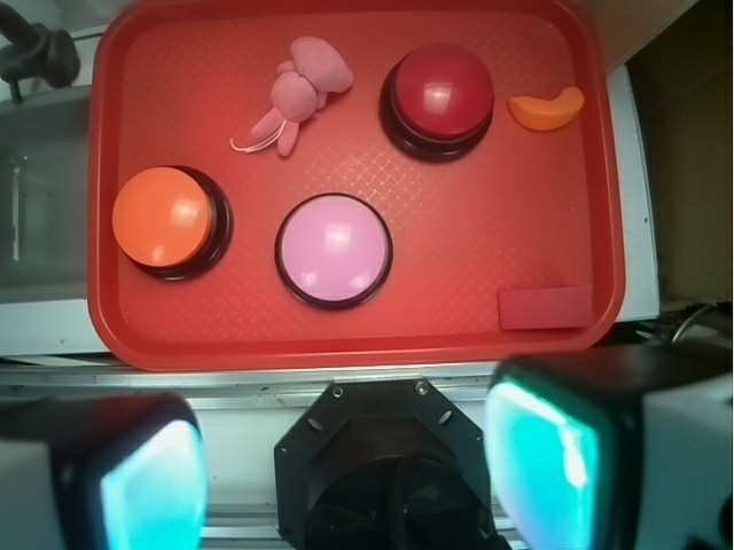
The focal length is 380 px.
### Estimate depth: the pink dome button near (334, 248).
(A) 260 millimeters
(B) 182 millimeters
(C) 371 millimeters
(A)

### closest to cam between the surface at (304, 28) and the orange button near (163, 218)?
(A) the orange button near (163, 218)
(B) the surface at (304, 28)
(A)

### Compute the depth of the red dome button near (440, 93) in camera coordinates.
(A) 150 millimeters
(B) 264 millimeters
(B)

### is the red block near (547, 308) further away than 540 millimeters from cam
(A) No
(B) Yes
(A)

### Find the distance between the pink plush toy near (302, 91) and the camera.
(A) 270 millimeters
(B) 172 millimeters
(A)

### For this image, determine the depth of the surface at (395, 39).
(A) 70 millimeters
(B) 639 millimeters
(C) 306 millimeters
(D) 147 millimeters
(C)

